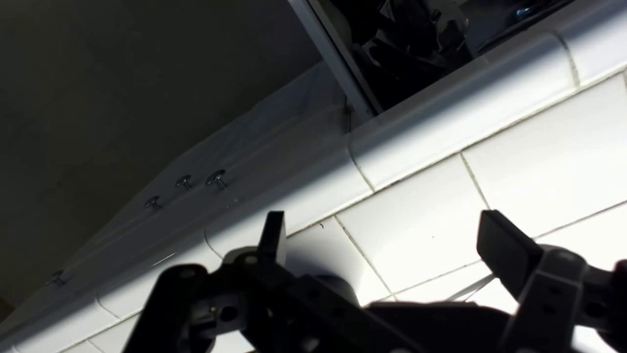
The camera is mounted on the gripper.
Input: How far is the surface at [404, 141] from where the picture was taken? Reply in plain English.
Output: 26.3 centimetres or so.
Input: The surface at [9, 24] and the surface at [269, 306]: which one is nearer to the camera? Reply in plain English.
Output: The surface at [269, 306], by the look of it.
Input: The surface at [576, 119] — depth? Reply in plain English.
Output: It's 24.6 centimetres away.
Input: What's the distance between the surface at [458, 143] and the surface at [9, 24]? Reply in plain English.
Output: It's about 152.7 centimetres.
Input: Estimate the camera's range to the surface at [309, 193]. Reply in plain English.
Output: Approximately 29.0 centimetres.
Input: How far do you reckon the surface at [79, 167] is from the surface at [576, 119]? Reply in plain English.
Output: They're about 160.7 centimetres apart.
